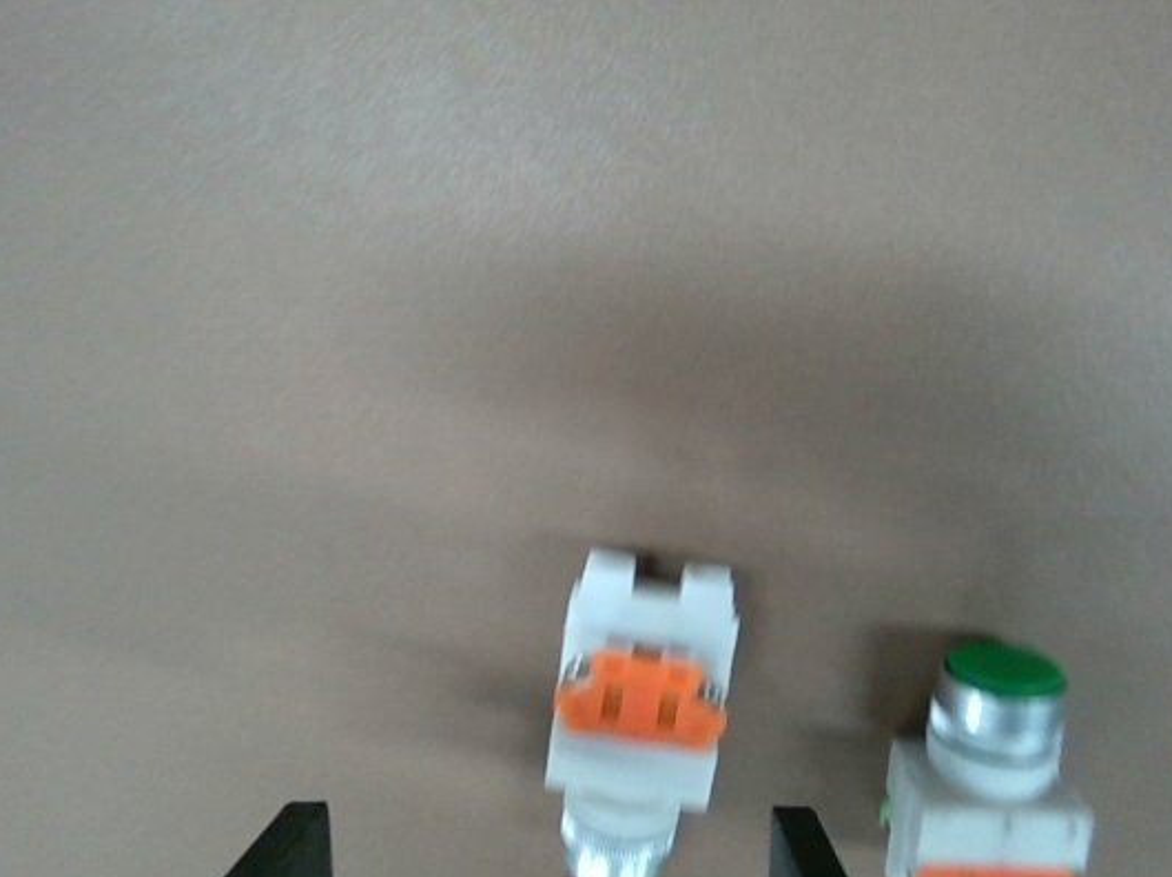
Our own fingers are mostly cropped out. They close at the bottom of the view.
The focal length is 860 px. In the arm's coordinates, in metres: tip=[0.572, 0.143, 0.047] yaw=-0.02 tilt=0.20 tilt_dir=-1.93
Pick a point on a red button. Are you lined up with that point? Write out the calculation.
Red button: at (641, 718)
Spot straight below the gripper: (564, 784)
Gap right in the picture ≈ 0.018 m
Gap up in the picture ≈ 0.015 m
Picture right, in the arm's axes = (cos(yaw), sin(yaw)) = (cos(-0.02), sin(-0.02)) = (1.000, -0.020)
Picture up, in the arm's axes = (-sin(yaw), cos(yaw)) = (0.020, 1.000)
Move = gap right × picture right + gap up × picture up = 0.018 × (1.000, -0.020) + 0.015 × (0.020, 1.000) = (0.018, 0.015) m
Goal = tip + move = (0.572, 0.143) + (0.018, 0.015) = (0.590, 0.158) m
Length of the move = √(0.018² + 0.015²) = 0.023 m
Lined up (within 0.02 m)? 0.023 ≥ 0.02, so no
